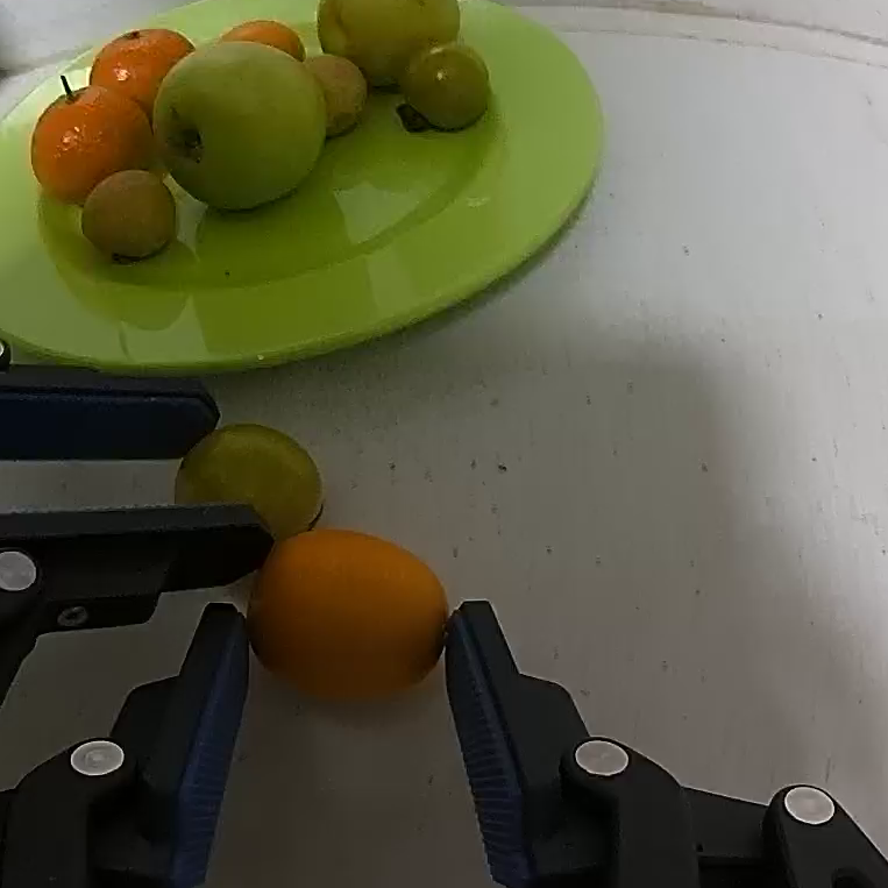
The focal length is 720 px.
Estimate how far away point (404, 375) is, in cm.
17.6
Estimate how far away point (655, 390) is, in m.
0.164
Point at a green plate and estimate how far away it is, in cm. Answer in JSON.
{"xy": [403, 225], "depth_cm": 19.5}
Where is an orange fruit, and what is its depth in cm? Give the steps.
Position in the image: (345, 608)
Edges: (333, 698), (361, 533)
Apparent size = sqrt((361 - 333)**2 + (698 - 533)**2) = 167 px
Physical size ~ 2.9 cm
Distance from the camera = focal length * physical size / apparent size = 720 * 2.9 / 167 = 12.5 cm
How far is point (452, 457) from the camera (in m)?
0.161
